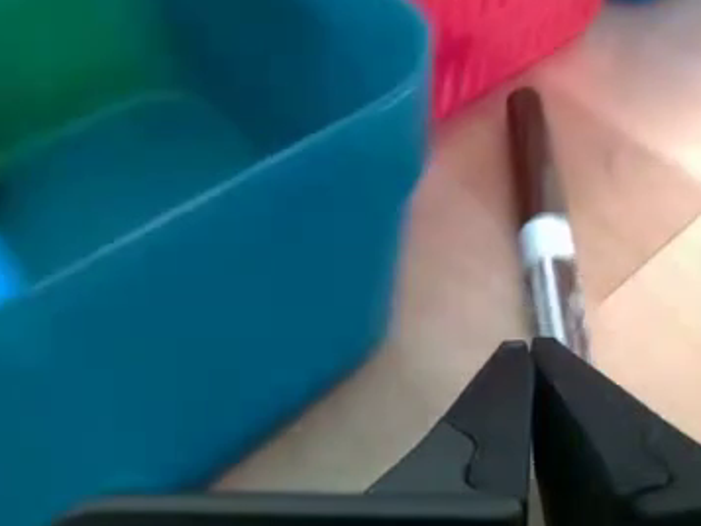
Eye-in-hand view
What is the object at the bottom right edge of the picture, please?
Black gripper fingers
How far into the scene is the brown-capped marker at pixel (540, 220), counting from the camera (meters)?
0.138 m
Need the farther of pixel (448, 432) and pixel (122, 473) from the camera.
pixel (122, 473)
Checking: how far is pixel (421, 360) from my camera right now (meters)?
0.129 m
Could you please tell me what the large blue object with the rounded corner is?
It is a blue plastic bin or container.
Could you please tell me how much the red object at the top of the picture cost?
I'm sorry, but I can't tell its price from the photo.
Work out how far pixel (59, 122) is from the brown-capped marker at pixel (540, 220). Use meters.
0.127 m
